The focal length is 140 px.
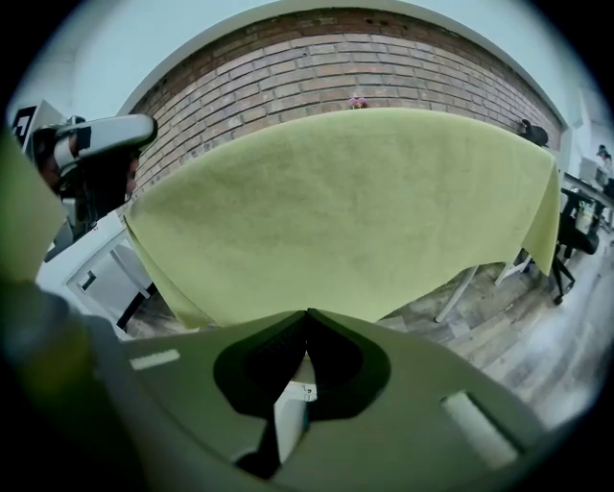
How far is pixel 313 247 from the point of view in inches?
5.26

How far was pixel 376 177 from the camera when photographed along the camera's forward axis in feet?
0.332

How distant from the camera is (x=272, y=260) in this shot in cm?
14.1

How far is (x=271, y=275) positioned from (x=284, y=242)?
44 millimetres

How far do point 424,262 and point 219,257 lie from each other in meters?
0.233

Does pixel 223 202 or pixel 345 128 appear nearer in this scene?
pixel 345 128

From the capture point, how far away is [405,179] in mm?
100

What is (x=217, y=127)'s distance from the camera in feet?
1.691

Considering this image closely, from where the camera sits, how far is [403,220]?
0.384 ft

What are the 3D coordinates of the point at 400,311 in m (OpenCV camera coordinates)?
(0.465, 0.355, 0.613)

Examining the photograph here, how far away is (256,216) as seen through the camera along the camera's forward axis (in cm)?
11.9

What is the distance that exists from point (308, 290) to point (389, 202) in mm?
122

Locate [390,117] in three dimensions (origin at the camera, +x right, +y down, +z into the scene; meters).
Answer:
(0.060, -0.089, 0.077)

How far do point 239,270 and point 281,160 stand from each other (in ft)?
0.386

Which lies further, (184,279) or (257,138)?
(184,279)

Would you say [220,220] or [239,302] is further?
[239,302]

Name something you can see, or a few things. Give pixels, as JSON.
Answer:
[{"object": "bin", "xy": [289, 419]}]

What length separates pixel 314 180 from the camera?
10.5 cm
